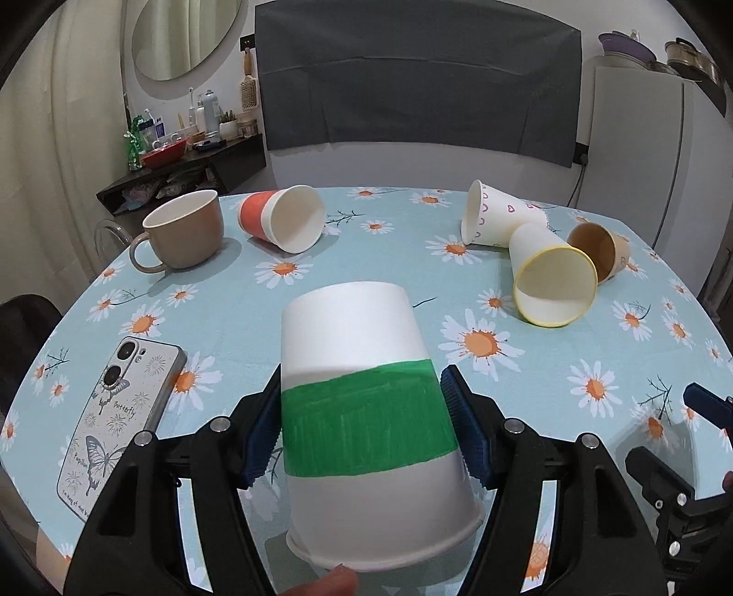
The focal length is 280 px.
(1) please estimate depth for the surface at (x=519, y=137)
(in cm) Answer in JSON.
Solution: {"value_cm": 77}
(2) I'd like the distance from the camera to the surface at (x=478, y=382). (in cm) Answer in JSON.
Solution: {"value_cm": 17}
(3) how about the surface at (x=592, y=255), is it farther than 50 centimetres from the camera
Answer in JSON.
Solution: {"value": false}
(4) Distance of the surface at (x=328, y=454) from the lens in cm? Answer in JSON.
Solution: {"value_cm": 7}
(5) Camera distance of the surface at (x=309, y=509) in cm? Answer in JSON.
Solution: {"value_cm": 7}
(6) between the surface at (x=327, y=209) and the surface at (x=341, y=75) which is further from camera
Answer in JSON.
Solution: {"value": "surface at (x=341, y=75)"}
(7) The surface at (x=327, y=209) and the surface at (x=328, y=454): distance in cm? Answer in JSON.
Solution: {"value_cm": 37}
